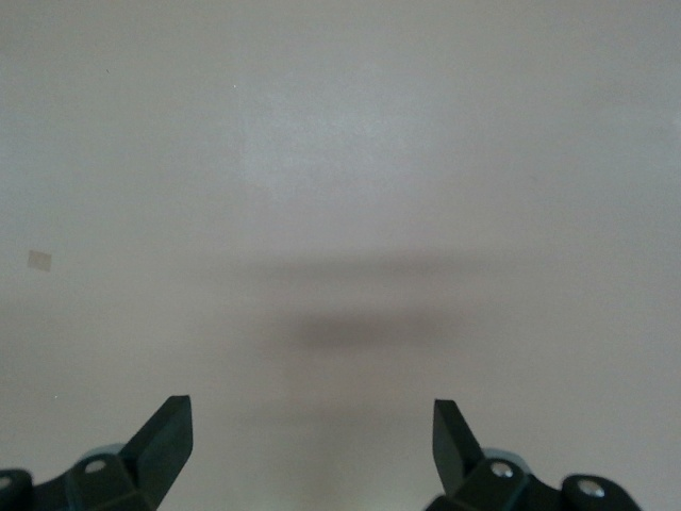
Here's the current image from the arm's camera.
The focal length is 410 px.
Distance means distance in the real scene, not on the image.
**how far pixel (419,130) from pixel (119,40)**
~15.1 inches

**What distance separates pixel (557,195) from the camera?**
Depth: 20.7 inches.

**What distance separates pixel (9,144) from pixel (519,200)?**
Looks like 25.6 inches.

